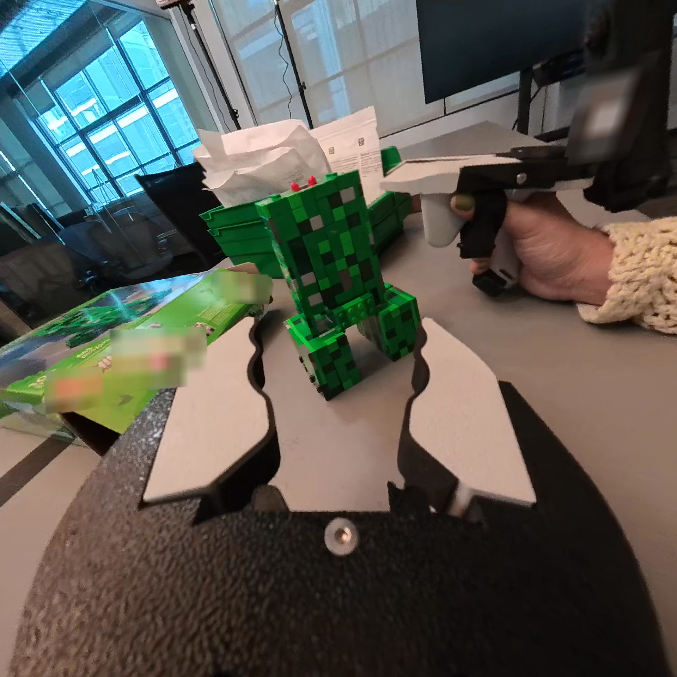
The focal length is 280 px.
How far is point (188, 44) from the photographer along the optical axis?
10.040ft

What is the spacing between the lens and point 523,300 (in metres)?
0.259

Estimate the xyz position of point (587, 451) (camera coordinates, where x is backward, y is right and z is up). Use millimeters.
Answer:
(-146, 128, -58)

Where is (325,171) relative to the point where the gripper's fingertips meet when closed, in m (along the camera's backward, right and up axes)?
(-0.195, -0.016, 0.190)

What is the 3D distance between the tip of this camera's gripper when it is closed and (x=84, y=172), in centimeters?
634.6

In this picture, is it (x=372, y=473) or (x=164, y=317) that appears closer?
(x=372, y=473)

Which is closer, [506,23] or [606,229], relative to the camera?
[606,229]

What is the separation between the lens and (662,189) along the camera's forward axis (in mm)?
193

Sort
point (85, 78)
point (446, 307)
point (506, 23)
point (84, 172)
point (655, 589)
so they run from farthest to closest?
point (84, 172)
point (85, 78)
point (506, 23)
point (446, 307)
point (655, 589)

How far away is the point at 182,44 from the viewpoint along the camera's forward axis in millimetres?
3046

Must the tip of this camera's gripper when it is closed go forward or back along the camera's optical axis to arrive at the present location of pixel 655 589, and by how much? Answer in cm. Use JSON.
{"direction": "back", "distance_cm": 4.0}

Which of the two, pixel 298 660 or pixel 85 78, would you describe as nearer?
pixel 298 660

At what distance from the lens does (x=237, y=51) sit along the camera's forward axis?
3251 mm

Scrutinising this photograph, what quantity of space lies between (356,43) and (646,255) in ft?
13.565

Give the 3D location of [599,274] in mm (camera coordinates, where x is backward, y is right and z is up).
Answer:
(-198, 182, 45)

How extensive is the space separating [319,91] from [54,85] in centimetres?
371.3

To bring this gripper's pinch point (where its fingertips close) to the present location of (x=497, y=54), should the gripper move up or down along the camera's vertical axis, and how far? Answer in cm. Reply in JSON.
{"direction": "up", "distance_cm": 180.2}

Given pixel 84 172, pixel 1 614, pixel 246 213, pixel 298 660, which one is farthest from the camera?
pixel 84 172

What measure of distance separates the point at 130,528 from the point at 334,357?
0.165 meters

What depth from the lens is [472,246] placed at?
21.3 cm

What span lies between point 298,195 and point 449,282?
214 millimetres

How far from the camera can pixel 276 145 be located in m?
0.326

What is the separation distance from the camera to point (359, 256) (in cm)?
20.3

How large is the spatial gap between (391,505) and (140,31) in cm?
537.5

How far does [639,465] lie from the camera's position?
135 mm

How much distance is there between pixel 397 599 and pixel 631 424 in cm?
18.2

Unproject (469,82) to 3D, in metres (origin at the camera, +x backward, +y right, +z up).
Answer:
(-1.935, 0.892, 1.745)
